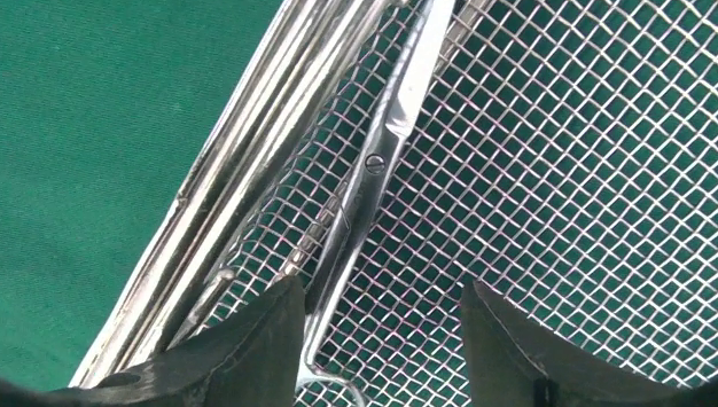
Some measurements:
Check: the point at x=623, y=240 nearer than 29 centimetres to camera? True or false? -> true
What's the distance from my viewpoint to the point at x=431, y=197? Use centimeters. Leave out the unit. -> 14.5
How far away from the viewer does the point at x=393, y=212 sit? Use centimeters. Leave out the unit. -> 14.7
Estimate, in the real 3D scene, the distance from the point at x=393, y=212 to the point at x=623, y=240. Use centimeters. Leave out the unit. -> 6.8
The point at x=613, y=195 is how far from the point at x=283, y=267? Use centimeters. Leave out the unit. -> 10.0
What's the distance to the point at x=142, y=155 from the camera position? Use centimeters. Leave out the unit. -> 15.2
